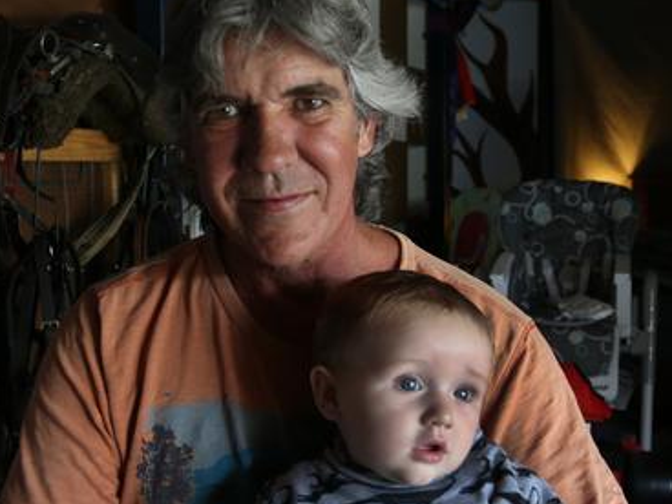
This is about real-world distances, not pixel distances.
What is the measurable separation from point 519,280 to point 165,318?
11.5 ft

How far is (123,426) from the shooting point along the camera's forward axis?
4.16 feet

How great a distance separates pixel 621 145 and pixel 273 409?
7451mm

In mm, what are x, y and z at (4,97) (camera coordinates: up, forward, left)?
(364, 2371, 781)

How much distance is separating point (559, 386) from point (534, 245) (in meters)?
3.45

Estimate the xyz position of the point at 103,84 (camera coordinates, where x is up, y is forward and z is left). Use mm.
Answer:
(435, 2634, 605)

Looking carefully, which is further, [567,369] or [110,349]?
[567,369]

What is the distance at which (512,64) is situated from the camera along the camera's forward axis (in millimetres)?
8029

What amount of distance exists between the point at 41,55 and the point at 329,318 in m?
1.57

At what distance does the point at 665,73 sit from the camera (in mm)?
8137

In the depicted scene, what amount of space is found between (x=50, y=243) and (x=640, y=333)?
268cm

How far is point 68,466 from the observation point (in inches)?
48.6

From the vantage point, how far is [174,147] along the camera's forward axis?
1545mm

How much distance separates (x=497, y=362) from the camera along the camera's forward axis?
1282 millimetres

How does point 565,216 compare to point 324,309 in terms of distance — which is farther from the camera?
point 565,216

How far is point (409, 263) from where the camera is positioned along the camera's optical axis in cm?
138

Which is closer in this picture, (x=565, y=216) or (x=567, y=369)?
(x=567, y=369)

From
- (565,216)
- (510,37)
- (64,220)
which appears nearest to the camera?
(64,220)

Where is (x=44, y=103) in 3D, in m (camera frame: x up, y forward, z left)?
(0.37, 2.49, 0.72)

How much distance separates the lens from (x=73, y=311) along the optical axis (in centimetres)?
134

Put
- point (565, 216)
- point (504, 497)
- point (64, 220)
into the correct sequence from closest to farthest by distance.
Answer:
point (504, 497) → point (64, 220) → point (565, 216)

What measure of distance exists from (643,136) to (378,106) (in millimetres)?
7272

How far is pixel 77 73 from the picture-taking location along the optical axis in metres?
2.55
